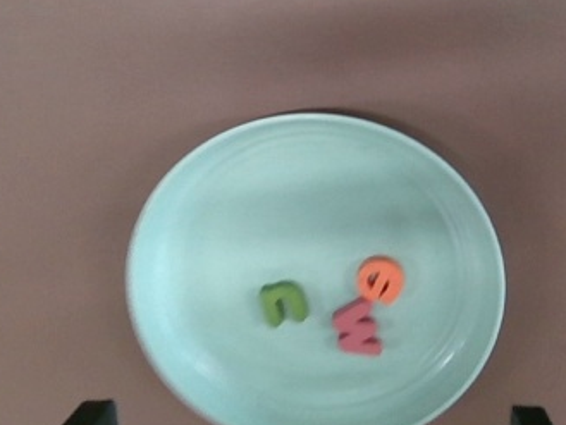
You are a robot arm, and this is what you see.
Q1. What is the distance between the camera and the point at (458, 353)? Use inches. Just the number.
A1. 14.3

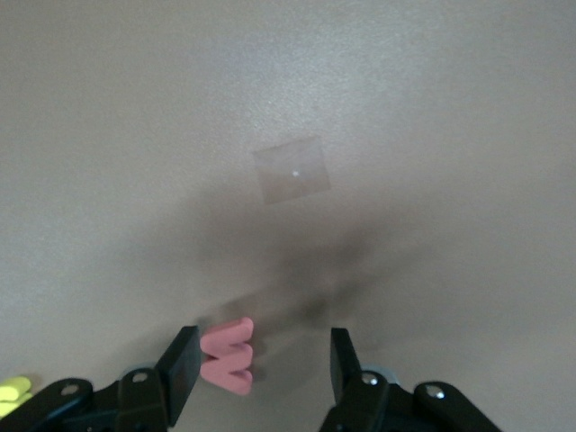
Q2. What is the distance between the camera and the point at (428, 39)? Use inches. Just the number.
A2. 5.6

